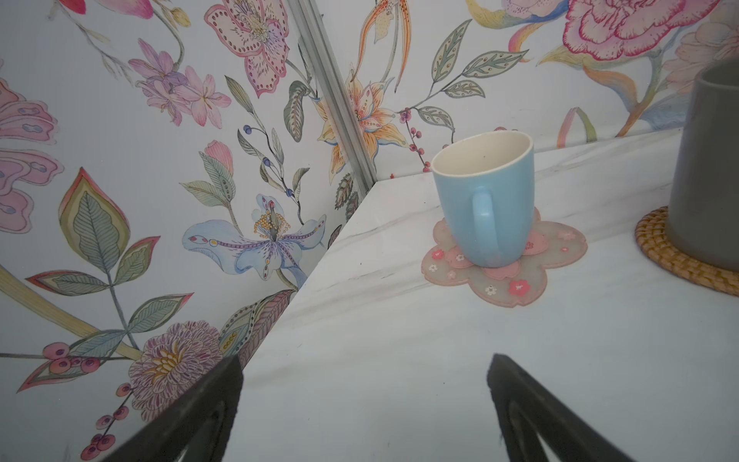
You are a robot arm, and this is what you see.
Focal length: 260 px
The distance from the camera to pixel (226,175) exceeds that to the rattan coaster near (672,264) by 0.143m.
Measured in 3D, the distance from the rattan coaster near (672,264) to the pink flower coaster near (503,288) is 0.116m.
The estimated distance from pixel (238,236) to pixel (656,273) is 0.422m.
Seen from the camera, pixel (375,287) lies at a depth of 0.301m.
The pink flower coaster near (503,288) appears at a camera distance of 0.236m.
